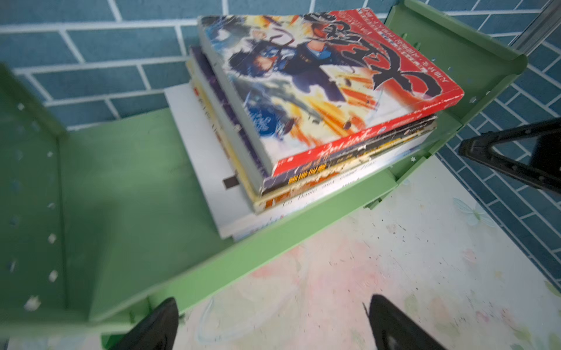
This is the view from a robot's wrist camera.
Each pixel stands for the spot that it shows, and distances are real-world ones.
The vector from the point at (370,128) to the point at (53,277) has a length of 25.5 cm.
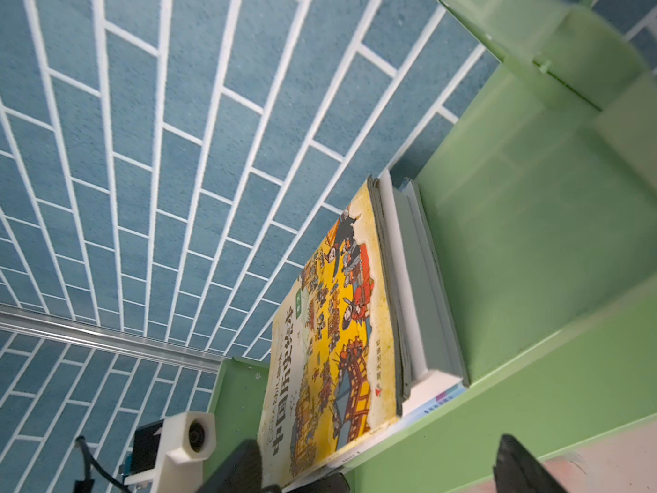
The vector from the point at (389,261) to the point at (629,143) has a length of 14.6 cm.
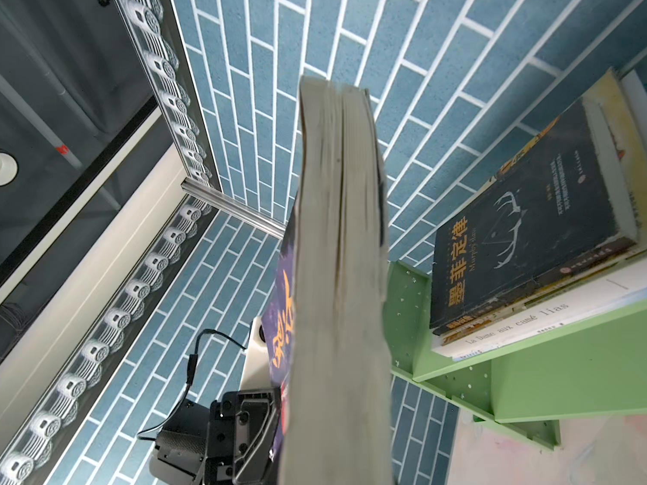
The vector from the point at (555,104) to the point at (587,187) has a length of 17.7 cm.
